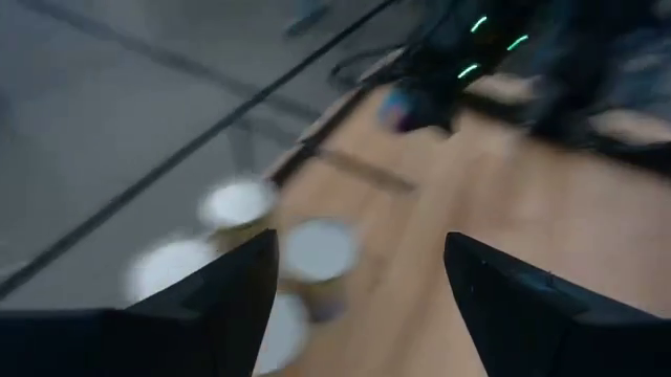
Input: I'm wondering how far the spot at x=645, y=331 is from the spot at x=147, y=201. Report lengths in cm.
Output: 176.9cm.
Input: how far is the spot at x=372, y=341 from the spot at x=108, y=224 in real life
Report lengths in cm.
Output: 148.5cm.
Input: Could you estimate how far the spot at x=147, y=201 is from the camera in cm?
Output: 155.6cm.
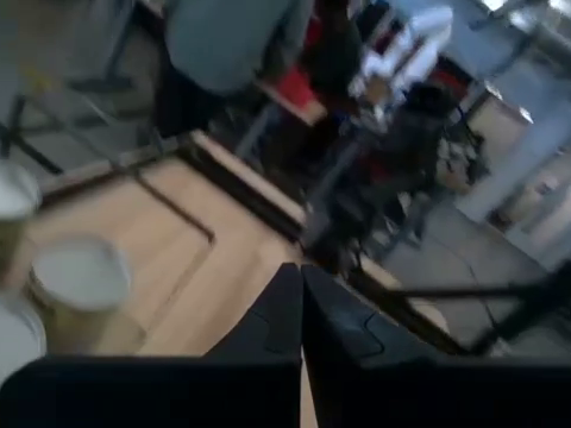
Input: I'm wondering how far the spot at x=220, y=252 is from the spot at x=61, y=80. Report lengths in cm.
Output: 261.6cm.
Input: how far is the spot at x=144, y=290 from the spot at x=240, y=32 in real life
Report lengths in cm.
Output: 160.4cm.
Input: Could you estimate how far the spot at x=518, y=80 is from the camera in cm?
Output: 454.1cm.
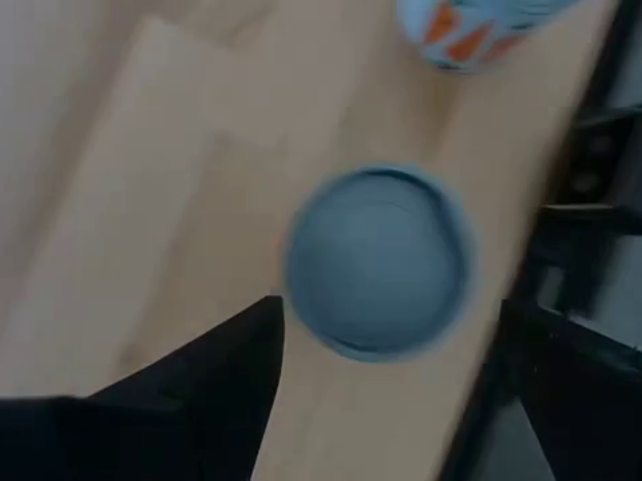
Input: I'm wondering how far the spot at x=272, y=229 is from the spot at x=610, y=398. Report lengths in cm.
Output: 15.1cm.
Input: how far is the spot at x=237, y=91 from the spot at x=137, y=98 in real life
Report lengths in cm.
Output: 4.2cm.
Input: Could you estimate how far the spot at x=317, y=422 is from the camera in cm?
Output: 19.9cm.
